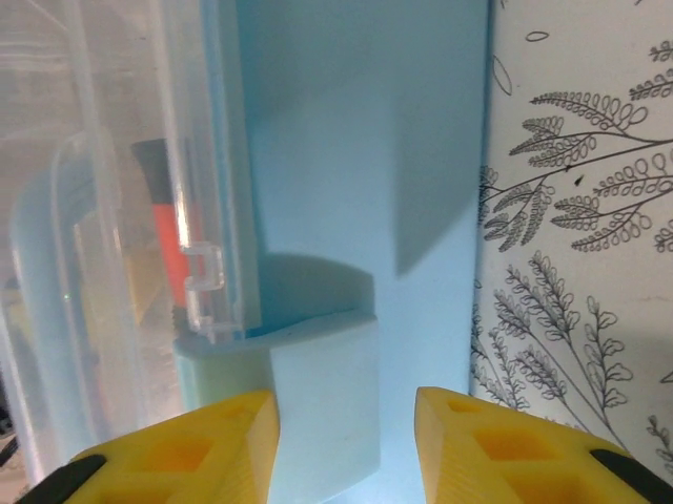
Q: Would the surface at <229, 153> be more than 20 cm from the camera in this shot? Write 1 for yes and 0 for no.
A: 0
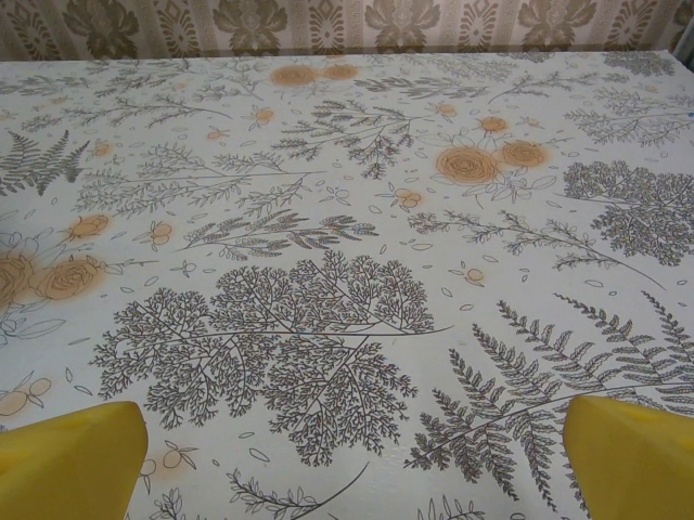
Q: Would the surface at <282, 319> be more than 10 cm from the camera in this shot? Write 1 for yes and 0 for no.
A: 1
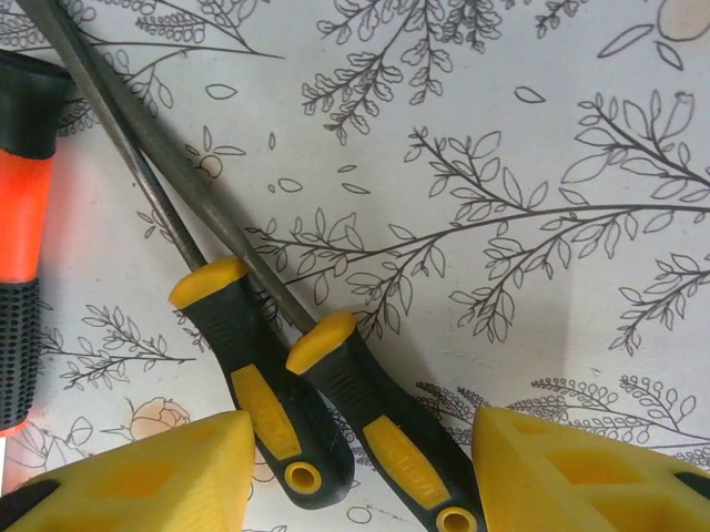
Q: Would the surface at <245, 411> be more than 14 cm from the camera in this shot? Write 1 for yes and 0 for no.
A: 0
